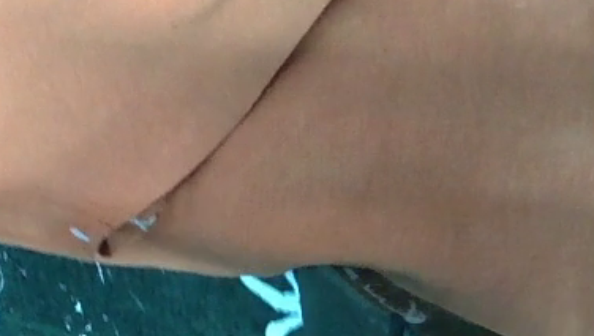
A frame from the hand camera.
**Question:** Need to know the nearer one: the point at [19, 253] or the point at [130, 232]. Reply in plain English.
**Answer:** The nearer one is the point at [130, 232].

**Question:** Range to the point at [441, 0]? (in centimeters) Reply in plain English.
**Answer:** Around 12.0 cm.

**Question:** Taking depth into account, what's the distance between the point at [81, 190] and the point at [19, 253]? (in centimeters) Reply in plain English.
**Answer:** roughly 4.8 cm

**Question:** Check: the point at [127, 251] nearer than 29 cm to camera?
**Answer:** yes

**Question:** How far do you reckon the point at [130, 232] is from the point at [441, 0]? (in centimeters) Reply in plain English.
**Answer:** Roughly 8.0 cm.

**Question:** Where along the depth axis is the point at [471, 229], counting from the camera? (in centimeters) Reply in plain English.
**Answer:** Maybe 13.6 cm.

